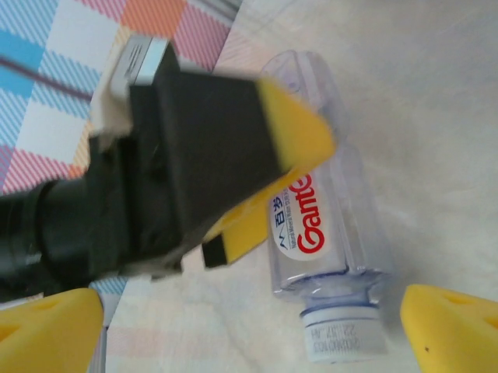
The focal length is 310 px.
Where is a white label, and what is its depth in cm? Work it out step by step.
Position in the image: (299, 213)
Endpoints: (271, 226), (329, 212)
Size in the image = sqrt((329 - 271)**2 + (226 - 212)**2) = 60 px
Actual size ~ 2.6 cm
Distance from the camera = focal length * actual size / size in the image = 310 * 2.6 / 60 = 13.4 cm
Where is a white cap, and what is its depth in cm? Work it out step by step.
Position in the image: (341, 334)
Endpoints: (305, 338), (382, 329)
Size in the image = sqrt((382 - 305)**2 + (338 - 329)**2) = 78 px
Actual size ~ 2.9 cm
Distance from the camera = focal length * actual size / size in the image = 310 * 2.9 / 78 = 11.5 cm
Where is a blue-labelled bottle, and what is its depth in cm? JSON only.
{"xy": [331, 259], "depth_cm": 12.2}
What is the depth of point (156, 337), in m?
0.383
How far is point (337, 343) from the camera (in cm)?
11.2
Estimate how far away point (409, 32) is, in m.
0.180
